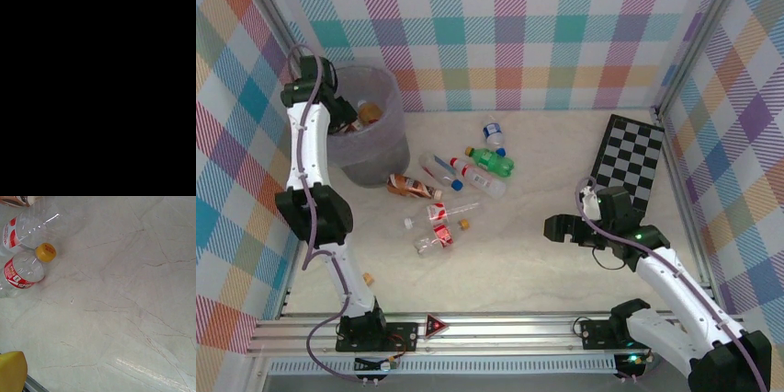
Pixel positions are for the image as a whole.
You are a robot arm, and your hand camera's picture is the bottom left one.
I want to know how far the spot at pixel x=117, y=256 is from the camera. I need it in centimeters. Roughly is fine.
27 cm from the camera.
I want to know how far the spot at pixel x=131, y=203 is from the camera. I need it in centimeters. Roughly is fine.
26 cm from the camera.
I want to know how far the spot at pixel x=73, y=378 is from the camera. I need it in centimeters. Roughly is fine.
31 cm from the camera.
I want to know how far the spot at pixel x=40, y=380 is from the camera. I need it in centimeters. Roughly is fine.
36 cm from the camera.
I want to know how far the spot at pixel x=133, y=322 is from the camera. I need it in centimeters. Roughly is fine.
24 cm from the camera.
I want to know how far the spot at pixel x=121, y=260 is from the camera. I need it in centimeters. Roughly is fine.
26 cm from the camera.
